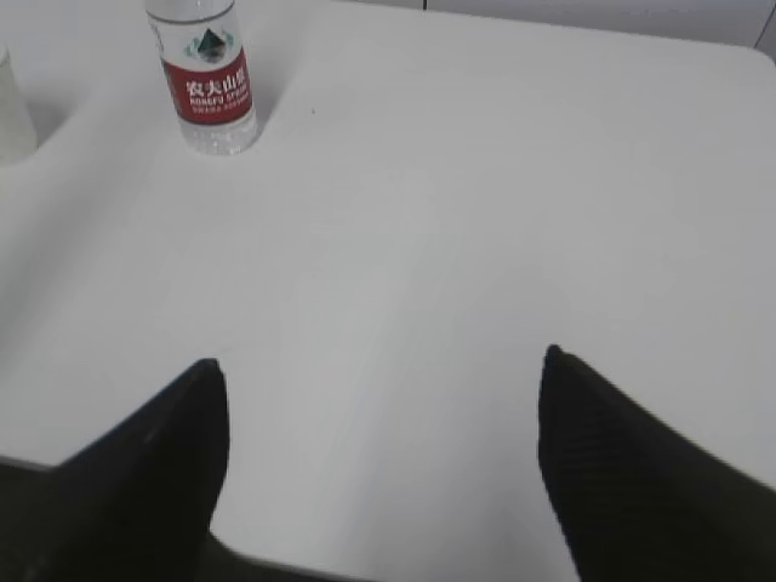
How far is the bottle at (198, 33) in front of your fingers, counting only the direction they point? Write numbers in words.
fourteen inches

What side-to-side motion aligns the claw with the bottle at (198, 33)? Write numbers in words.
left by five inches

